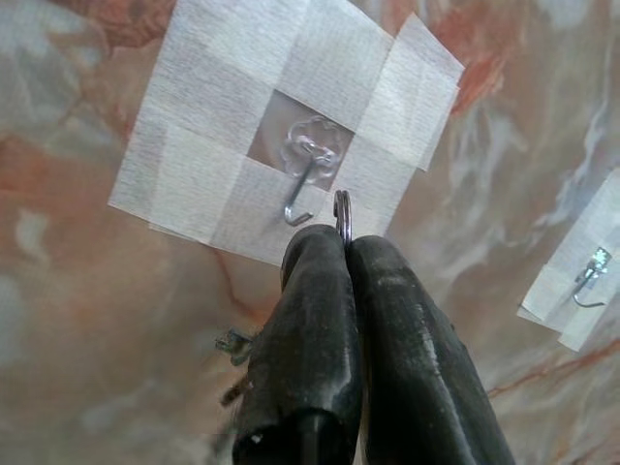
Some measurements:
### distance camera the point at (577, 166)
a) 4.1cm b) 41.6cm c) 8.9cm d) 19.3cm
d

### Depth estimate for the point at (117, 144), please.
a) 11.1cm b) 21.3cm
a

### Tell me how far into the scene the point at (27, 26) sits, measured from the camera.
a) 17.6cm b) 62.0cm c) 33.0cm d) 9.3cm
d

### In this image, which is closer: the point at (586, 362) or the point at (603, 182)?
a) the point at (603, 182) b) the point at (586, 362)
a

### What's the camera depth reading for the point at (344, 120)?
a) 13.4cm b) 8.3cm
a

